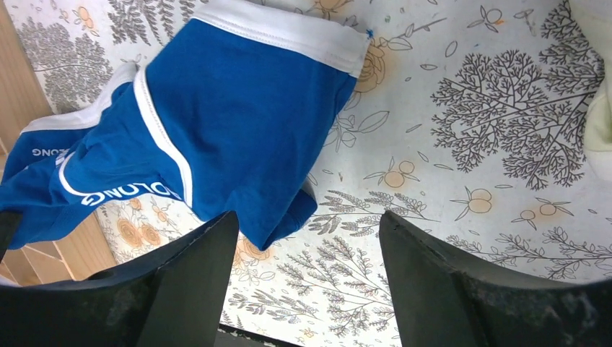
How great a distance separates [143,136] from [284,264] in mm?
145

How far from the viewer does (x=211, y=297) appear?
0.365ft

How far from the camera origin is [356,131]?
18.3 cm

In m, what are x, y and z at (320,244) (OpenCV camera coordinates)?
(0.009, 0.050, 0.234)

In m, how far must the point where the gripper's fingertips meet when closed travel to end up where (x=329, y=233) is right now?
0.08

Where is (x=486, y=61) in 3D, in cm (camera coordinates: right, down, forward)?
(8.1, -5.3, 14.1)

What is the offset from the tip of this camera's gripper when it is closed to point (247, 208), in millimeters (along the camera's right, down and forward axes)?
(-33, -1, 23)

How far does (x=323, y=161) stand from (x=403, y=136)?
54 mm

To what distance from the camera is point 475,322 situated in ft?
0.20

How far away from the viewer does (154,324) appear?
0.235 feet

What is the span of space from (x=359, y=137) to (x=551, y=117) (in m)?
0.09

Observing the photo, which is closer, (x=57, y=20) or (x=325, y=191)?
(x=325, y=191)

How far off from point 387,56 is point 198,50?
0.10 meters

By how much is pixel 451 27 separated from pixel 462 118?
0.04m

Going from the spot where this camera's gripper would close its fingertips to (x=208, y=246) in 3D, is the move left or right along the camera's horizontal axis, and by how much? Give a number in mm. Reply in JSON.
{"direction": "left", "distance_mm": 34}

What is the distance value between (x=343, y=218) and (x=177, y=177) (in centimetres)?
11.7

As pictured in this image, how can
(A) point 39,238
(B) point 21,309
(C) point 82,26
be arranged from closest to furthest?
(B) point 21,309, (C) point 82,26, (A) point 39,238

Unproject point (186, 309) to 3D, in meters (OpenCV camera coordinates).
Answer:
(-0.035, 0.038, 0.089)

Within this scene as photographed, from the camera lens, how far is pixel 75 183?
0.23 m

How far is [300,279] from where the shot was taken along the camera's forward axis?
26.0cm

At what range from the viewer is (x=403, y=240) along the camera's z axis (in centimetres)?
11.1

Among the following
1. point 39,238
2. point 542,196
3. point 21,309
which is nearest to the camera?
point 21,309

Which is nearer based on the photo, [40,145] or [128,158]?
[128,158]

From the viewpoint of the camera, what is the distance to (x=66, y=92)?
0.30 metres

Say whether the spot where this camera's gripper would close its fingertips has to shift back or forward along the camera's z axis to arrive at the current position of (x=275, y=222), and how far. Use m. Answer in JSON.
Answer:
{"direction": "forward", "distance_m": 0.022}

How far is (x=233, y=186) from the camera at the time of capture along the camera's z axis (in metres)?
0.18

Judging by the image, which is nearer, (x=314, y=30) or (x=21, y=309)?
(x=21, y=309)
